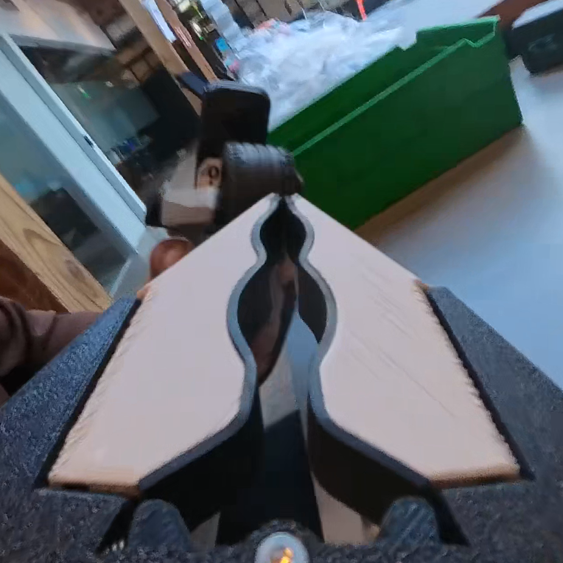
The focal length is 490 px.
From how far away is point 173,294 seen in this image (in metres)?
0.10

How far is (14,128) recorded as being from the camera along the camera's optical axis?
162.31 inches

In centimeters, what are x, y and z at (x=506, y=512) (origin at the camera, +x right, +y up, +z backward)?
(2.8, -2.8, -6.2)

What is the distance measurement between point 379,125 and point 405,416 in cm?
41.4

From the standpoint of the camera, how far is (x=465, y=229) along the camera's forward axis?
1.257ft

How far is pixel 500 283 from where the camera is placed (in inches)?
12.32

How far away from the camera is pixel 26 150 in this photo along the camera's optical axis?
4.18 m

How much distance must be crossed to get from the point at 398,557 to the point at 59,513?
0.132 ft

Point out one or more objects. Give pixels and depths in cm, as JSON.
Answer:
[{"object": "green bin", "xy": [397, 120], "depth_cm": 44.6}]

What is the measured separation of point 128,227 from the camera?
16.049 feet

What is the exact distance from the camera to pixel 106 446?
6.9 cm

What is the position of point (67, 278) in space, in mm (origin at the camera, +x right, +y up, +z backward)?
(-372, 10, -862)

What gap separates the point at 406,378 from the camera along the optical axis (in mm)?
79

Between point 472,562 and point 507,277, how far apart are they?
0.29 m
